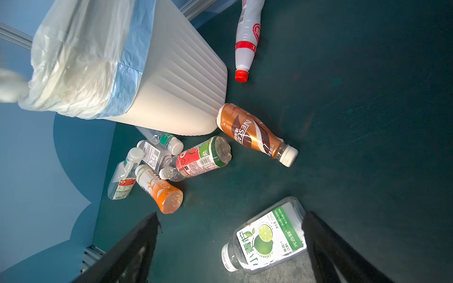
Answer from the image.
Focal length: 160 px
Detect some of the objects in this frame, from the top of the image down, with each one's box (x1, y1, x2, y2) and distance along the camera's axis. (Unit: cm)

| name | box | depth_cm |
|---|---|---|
| plastic trash bag | [19, 0, 155, 119] | 16.8 |
| white trash bin | [108, 0, 227, 135] | 27.9 |
| white bottle red cap | [235, 70, 249, 83] | 36.2 |
| orange plastic bottle | [216, 103, 298, 167] | 28.9 |
| clear bottle green label | [160, 133, 174, 146] | 44.5 |
| clear bottle white cap | [167, 137, 184, 155] | 42.9 |
| clear bottle white cap | [279, 145, 298, 167] | 26.1 |
| clear bottle white cap | [127, 147, 144, 163] | 46.5 |
| orange plastic bottle | [135, 165, 183, 214] | 37.9 |
| clear bottle white cap | [159, 167, 171, 180] | 41.3 |
| clear bottle green label | [237, 203, 306, 270] | 24.0 |
| clear bottle white cap | [221, 243, 238, 272] | 27.0 |

